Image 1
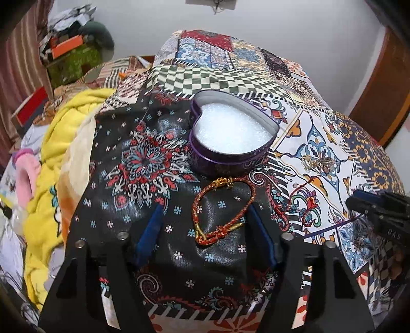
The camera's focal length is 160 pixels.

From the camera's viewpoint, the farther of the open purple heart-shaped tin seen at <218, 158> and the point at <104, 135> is the point at <104, 135>.
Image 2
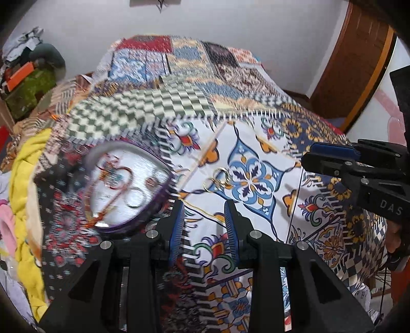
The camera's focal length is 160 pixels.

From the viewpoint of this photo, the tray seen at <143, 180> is 146 millimetres away.
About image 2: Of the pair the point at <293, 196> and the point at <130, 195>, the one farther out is the point at <293, 196>.
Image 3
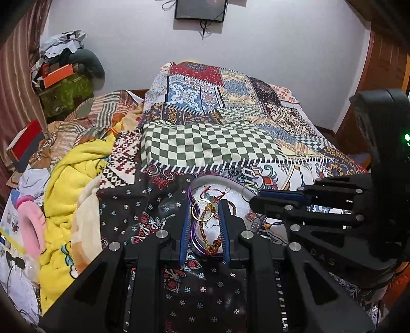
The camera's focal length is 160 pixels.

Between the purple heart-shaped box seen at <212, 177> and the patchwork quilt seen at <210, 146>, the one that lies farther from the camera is the patchwork quilt.
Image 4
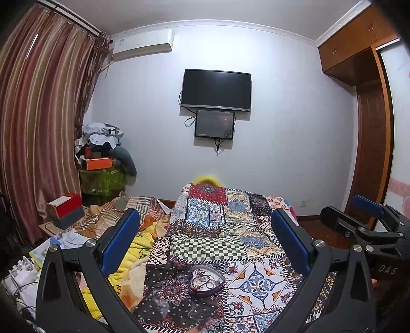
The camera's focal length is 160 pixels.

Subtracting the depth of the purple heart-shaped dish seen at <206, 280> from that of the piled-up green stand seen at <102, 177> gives 1003 millimetres.
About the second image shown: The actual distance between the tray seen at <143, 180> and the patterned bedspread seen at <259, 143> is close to 166 millimetres.
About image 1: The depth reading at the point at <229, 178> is 142 millimetres.
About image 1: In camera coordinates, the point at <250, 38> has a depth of 1040 millimetres.
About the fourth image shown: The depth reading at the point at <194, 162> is 1729 millimetres.
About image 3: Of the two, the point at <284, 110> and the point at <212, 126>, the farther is the point at <284, 110>.
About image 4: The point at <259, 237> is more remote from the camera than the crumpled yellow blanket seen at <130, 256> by 137 millimetres.
